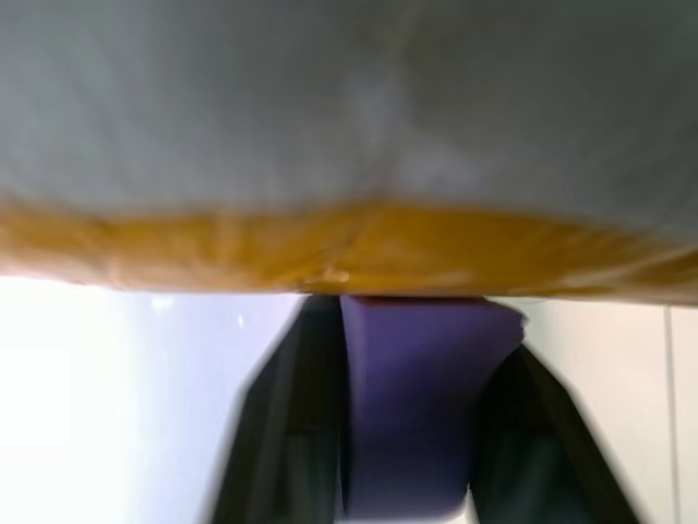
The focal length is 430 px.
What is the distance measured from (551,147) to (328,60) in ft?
0.075

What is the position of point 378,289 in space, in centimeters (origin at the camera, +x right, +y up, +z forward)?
(0.4, -0.3, 5.9)

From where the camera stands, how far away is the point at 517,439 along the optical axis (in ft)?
0.201

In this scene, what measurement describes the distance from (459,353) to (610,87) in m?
0.039

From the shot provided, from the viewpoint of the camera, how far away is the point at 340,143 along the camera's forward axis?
0.045m

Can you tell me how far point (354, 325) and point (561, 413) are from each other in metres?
0.032

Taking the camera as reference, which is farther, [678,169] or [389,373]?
[389,373]

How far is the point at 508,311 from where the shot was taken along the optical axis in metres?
0.063

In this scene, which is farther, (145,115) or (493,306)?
(493,306)

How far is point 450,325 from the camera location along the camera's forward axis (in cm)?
6.1

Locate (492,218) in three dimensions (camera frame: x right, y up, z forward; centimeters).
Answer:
(1.7, 0.5, 5.0)

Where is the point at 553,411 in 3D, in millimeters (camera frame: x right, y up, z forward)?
(29, -21, 60)

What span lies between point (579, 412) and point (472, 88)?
5.0 cm

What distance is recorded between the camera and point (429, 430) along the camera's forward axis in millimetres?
67

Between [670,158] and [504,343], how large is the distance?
3.3cm

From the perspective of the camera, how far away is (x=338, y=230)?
51 millimetres

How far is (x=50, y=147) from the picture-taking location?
0.138 ft

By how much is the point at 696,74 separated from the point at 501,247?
2.5 cm

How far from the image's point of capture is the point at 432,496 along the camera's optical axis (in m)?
0.070

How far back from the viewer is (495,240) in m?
0.053

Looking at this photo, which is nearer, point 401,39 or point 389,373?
point 401,39
